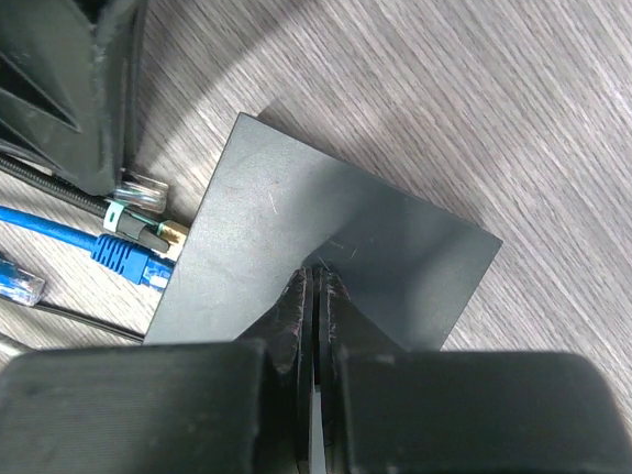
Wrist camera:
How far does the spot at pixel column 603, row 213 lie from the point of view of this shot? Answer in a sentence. The estimated depth of the spot at pixel column 603, row 213 from the camera is 16.2 centimetres.
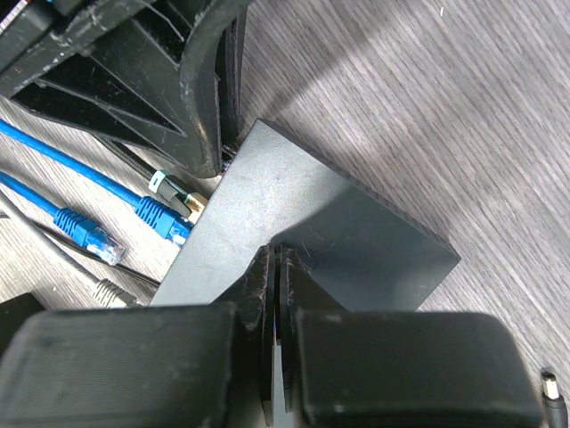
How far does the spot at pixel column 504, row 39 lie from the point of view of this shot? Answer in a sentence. The estimated depth of the spot at pixel column 504, row 39 from the camera is 13.6 centimetres.
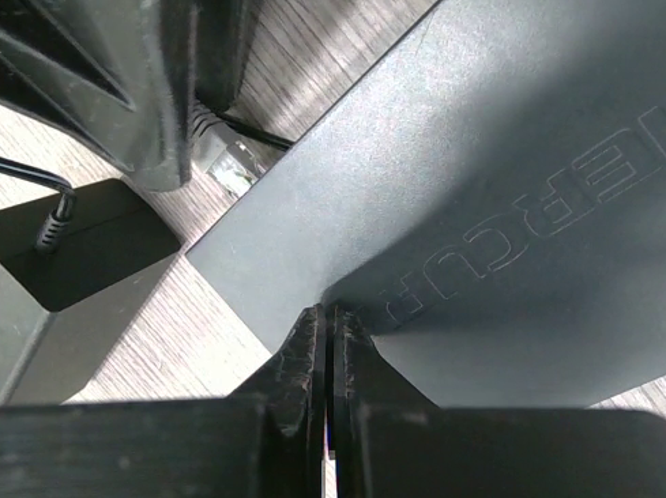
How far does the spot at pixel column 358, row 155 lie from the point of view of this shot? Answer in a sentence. The estimated depth of the spot at pixel column 358, row 155 from the camera is 13.0 centimetres.
